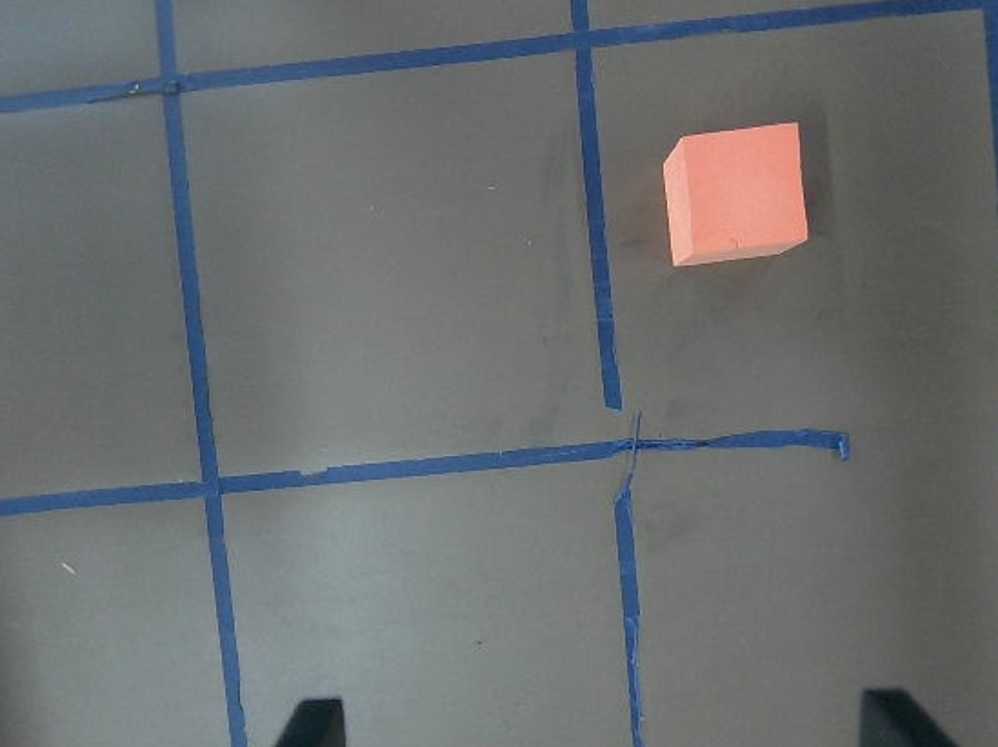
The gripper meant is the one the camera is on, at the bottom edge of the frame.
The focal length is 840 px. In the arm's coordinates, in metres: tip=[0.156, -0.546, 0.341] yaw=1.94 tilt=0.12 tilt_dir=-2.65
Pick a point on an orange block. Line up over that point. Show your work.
Orange block: pixel (731, 180)
Going straight down, the gripper lands at: (569, 514)
Gap right in the image: about 0.086 m
Gap up in the image: about 0.178 m
Image right, in the arm's axes = (cos(yaw), sin(yaw)) = (cos(1.94), sin(1.94)) = (-0.361, 0.933)
Image up, in the arm's axes = (-sin(yaw), cos(yaw)) = (-0.933, -0.361)
Move = gap right * image right + gap up * image up = 0.086 * (-0.361, 0.933) + 0.178 * (-0.933, -0.361) = (-0.197, 0.016) m
New position = tip + move = (0.156, -0.546) + (-0.197, 0.016) = (-0.041, -0.530) m
Distance to move = sqrt((-0.197)^2 + 0.016^2) = 0.198 m
Lined up already (within 0.02 m)? 0.198 >= 0.02, so no
